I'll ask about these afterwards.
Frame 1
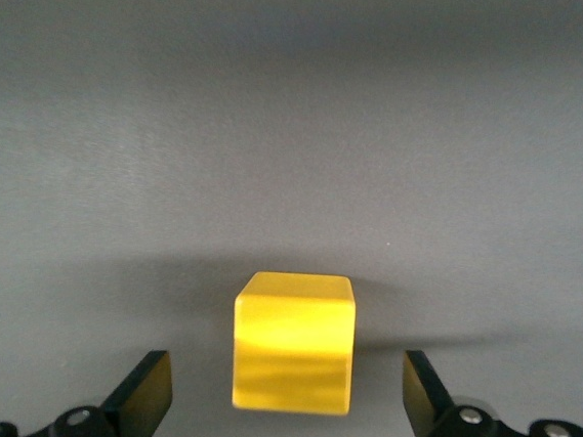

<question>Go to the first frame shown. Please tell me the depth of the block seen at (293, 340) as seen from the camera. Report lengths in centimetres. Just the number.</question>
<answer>15.5</answer>
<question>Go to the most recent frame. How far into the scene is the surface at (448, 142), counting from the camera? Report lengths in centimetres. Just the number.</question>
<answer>20.1</answer>
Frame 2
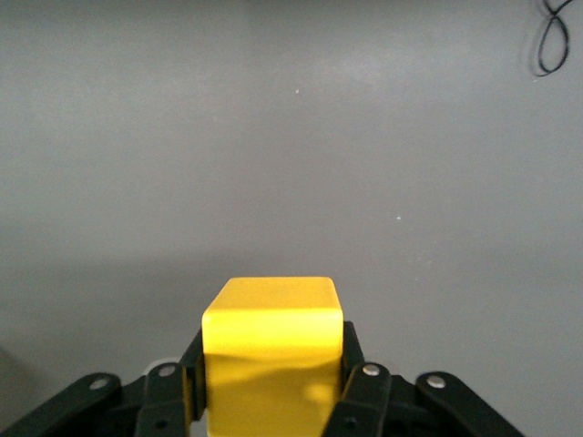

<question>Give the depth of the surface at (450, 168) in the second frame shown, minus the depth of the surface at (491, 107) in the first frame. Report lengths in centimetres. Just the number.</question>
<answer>31.1</answer>
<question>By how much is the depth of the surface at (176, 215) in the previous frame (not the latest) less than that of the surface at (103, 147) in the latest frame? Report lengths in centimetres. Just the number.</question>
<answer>30.0</answer>
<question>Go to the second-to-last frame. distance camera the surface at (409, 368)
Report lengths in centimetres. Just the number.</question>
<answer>13.5</answer>
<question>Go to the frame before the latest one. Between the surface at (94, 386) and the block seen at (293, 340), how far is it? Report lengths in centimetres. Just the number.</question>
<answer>13.9</answer>
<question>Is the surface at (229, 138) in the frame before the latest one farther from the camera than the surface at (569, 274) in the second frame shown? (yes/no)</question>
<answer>no</answer>
